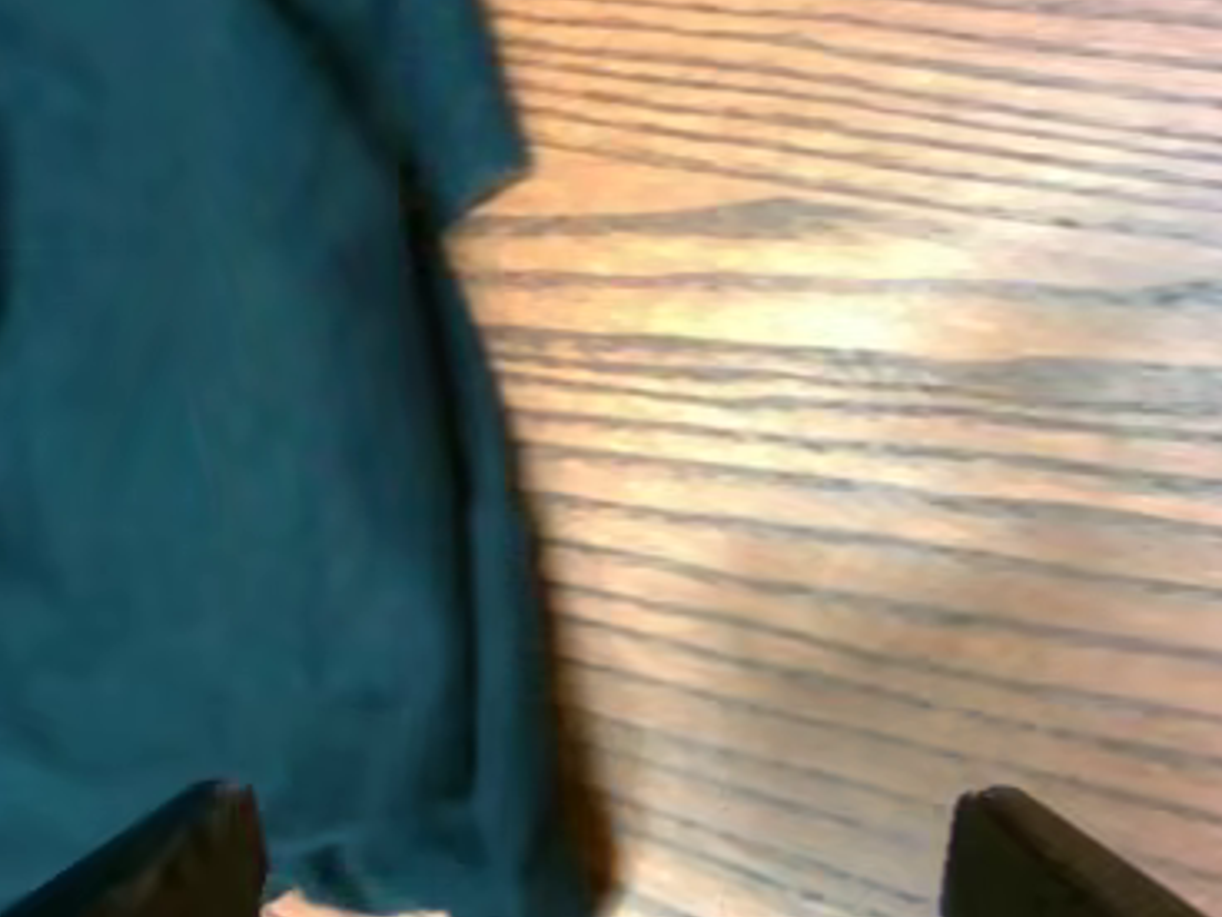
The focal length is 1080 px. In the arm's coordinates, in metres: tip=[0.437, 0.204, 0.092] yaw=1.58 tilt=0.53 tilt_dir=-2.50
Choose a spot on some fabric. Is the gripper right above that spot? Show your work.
Fabric: pixel (68, 121)
Spot straight below the gripper: (789, 641)
Error right in the image ≈ -0.141 m
Error up in the image ≈ 0.098 m
Image right, in the arm's axes = (cos(yaw), sin(yaw)) = (cos(1.58), sin(1.58)) = (-0.009, 1.000)
Image up, in the arm's axes = (-sin(yaw), cos(yaw)) = (-1.000, -0.009)
Move = error right * image right + error up * image up = -0.141 * (-0.009, 1.000) + 0.098 * (-1.000, -0.009) = (-0.097, -0.142) m
Goal = tip + move = (0.437, 0.204) + (-0.097, -0.142) = (0.340, 0.062) m
Length of the move = sqrt((-0.097)^2 + (-0.142)^2) = 0.172 m
Lined up (within 0.02 m)? 0.172 >= 0.02, so no
